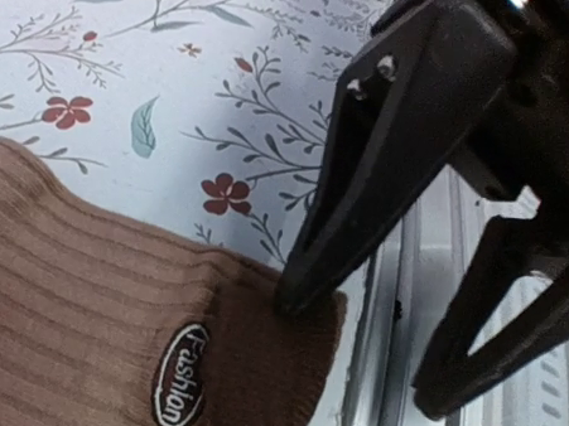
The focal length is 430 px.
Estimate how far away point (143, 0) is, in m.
0.183
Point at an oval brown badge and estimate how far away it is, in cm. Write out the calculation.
Location: (177, 385)
Endpoints: (155, 376), (201, 380)
Size in the image = √((201 − 155)² + (380 − 376)²) = 46 px
True size ≈ 1.1 cm
Distance from the camera = focal length × true size / size in the image = 430 × 1.1 / 46 = 10.3 cm
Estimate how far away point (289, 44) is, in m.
0.211
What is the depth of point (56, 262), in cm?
10.0
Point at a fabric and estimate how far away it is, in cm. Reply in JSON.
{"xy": [51, 339], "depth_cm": 8.9}
